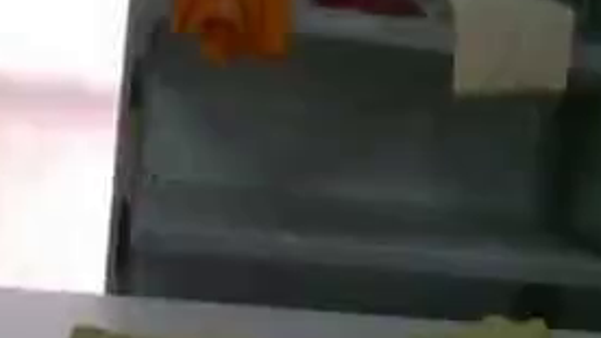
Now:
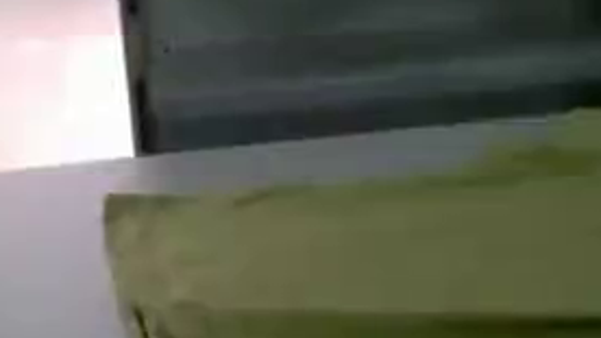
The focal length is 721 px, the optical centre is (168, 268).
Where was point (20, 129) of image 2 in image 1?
[1, 223]
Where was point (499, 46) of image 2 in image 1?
[461, 236]
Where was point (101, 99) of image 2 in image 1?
[84, 209]
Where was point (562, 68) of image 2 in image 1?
[515, 268]
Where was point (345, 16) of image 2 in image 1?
[325, 179]
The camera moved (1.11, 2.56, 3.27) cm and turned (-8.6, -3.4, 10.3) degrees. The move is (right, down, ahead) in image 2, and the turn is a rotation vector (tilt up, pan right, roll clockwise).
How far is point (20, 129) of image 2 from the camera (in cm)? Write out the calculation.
In image 1: (1, 223)
Lens distortion: small
With the camera's turn undone = (1, 223) rotated by (8.6, 3.4, -10.3) degrees = (28, 142)
Parallax in y = 142 - 129 = 13 px
Pixels from centre = 142 - 268 = -126 px
Depth = (focal length × move down - pixels from centre × move ahead) / parallax = (721 × 2.56 - (-126) × 3.27) / 13 = (1845.76 - (-412.02)) / 13 = 2257.78 / 13 = 173.7 cm
